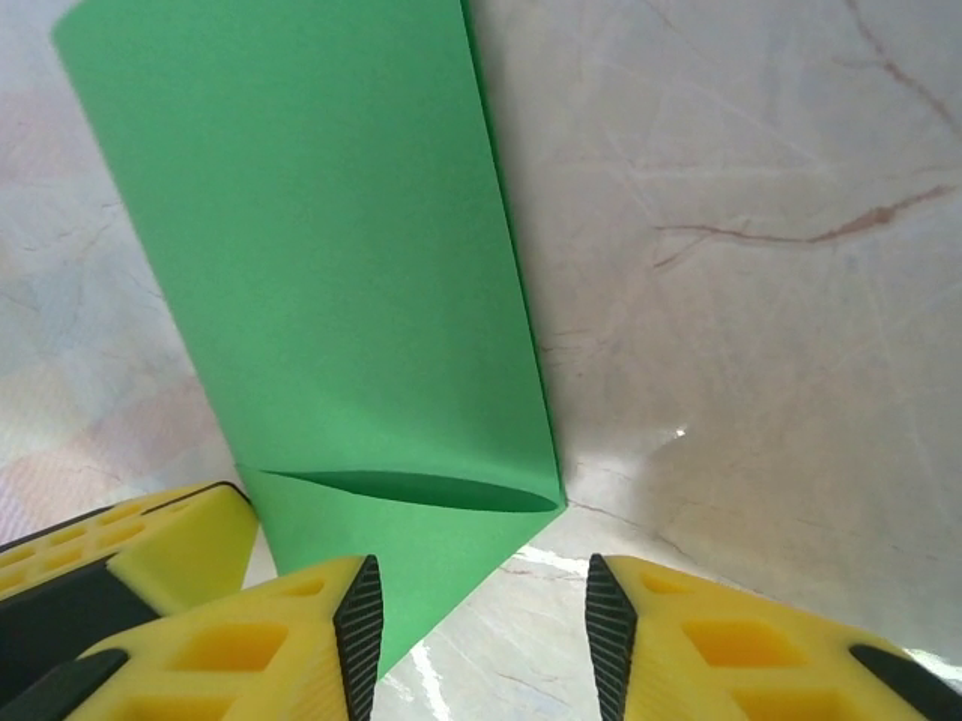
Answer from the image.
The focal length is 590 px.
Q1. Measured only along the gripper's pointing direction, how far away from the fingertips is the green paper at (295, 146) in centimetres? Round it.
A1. 4 centimetres

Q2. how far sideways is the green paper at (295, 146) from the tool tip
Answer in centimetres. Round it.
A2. Left 3 centimetres

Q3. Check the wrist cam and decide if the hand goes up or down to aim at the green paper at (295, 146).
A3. Up

